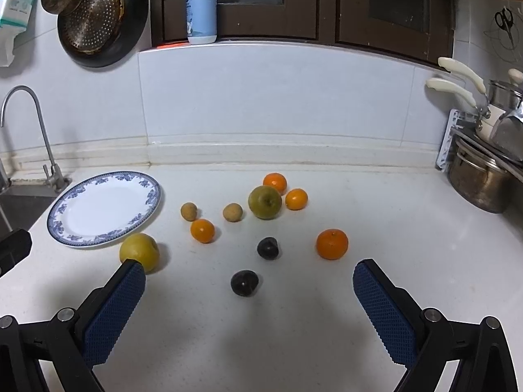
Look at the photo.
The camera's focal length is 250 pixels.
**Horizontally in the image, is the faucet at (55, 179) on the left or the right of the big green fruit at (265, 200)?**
left

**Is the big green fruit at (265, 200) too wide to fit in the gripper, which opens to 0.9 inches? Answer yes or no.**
yes

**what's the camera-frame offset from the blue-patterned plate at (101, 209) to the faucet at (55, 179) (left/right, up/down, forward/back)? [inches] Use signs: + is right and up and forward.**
-6.9, 2.1, 2.4

